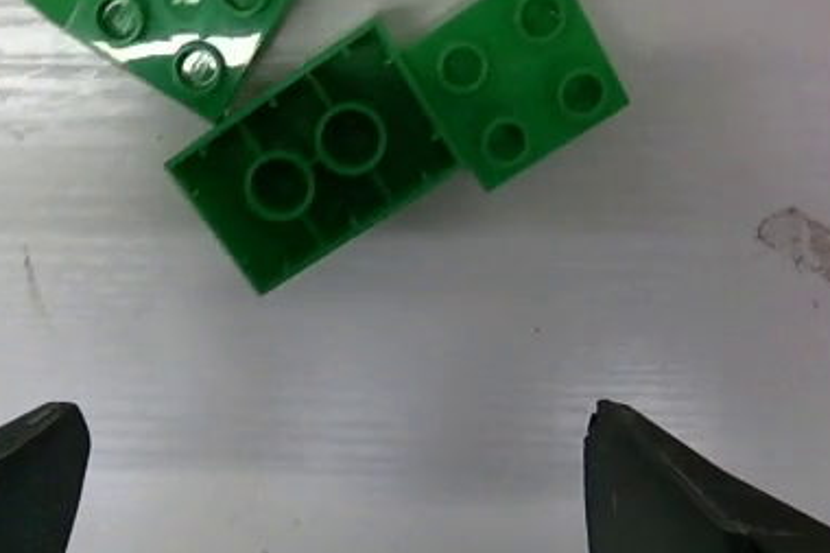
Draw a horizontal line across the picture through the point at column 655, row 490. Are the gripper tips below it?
No.
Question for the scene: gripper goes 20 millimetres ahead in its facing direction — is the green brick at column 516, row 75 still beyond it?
Yes.
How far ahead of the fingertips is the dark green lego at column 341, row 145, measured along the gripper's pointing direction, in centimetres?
4.9
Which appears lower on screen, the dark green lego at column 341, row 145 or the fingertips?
The fingertips.
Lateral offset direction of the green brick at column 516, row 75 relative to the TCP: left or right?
right
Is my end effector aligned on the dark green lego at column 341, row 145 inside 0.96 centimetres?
No.
